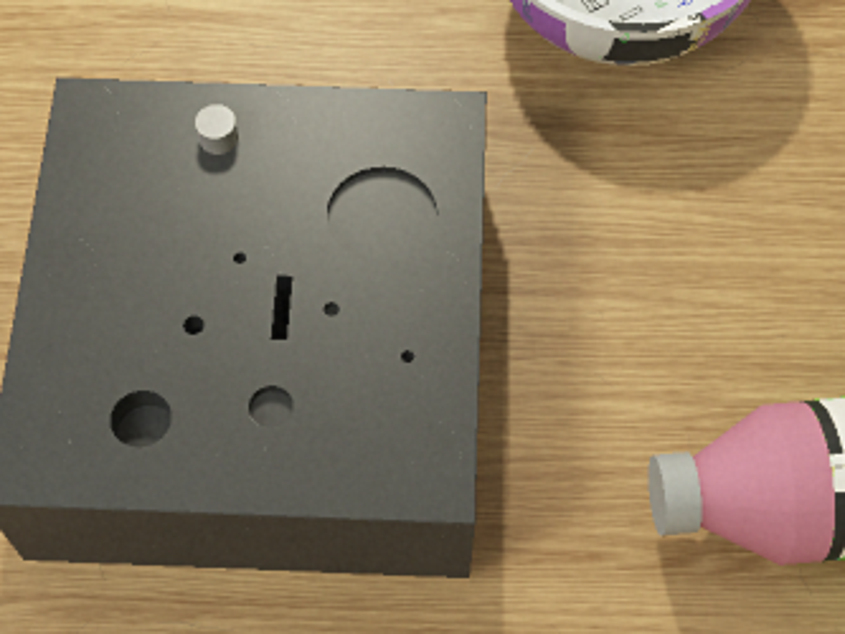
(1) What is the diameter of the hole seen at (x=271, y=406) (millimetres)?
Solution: roughly 16 millimetres
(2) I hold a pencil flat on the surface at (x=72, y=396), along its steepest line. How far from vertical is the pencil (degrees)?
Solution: roughly 90°
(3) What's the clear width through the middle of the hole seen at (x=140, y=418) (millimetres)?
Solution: roughly 22 millimetres
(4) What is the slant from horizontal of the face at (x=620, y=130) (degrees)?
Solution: roughly 0°
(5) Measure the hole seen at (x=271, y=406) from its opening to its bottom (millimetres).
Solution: roughly 5 millimetres
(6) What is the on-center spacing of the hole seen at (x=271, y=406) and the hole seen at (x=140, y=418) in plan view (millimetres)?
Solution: roughly 46 millimetres
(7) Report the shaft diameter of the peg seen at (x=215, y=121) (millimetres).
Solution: roughly 15 millimetres
